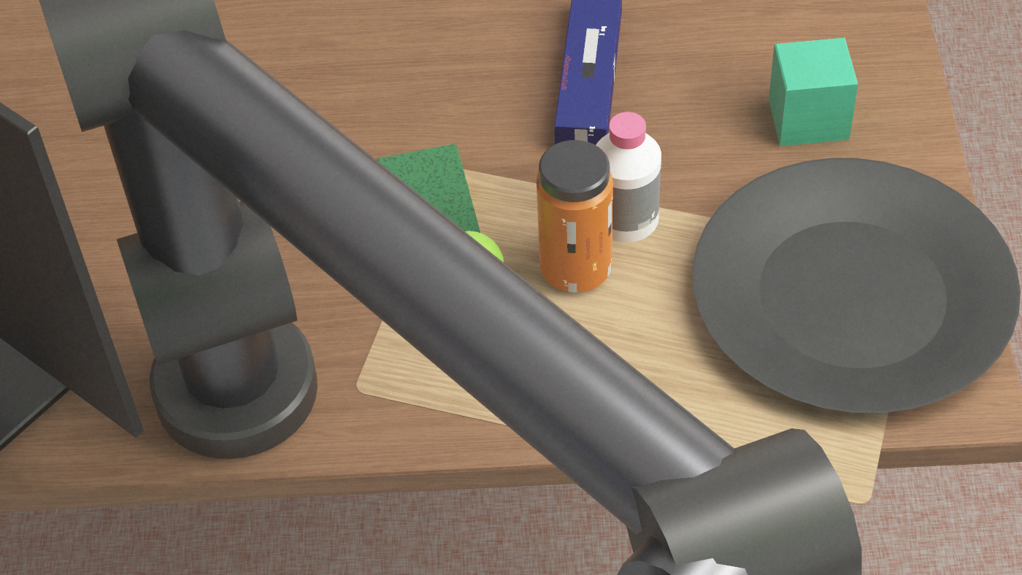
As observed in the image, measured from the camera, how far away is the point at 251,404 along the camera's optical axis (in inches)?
58.22

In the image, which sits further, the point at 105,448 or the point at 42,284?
the point at 105,448

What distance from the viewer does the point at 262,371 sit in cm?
146.6

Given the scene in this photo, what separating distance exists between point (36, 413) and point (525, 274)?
1.383 feet

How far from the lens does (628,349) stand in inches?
60.62

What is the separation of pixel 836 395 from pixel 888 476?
981 mm

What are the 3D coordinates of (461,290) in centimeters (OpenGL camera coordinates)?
(-3.0, -0.2, -115.1)

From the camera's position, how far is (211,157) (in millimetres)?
1227

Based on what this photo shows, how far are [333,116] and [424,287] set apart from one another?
1.942ft

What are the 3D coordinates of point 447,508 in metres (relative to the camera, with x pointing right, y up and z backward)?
(-0.083, -0.288, -2.419)

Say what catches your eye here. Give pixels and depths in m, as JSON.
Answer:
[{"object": "bottle", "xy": [633, 177], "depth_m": 1.545}, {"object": "plate", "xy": [856, 285], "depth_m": 1.567}]

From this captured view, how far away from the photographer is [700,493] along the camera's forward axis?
1077 mm

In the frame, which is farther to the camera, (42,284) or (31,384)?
(31,384)

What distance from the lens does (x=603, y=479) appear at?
43.84 inches

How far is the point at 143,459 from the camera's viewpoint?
1.493 m

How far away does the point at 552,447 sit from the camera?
44.53 inches

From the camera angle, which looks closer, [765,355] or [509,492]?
[765,355]

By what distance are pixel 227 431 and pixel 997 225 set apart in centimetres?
153.6
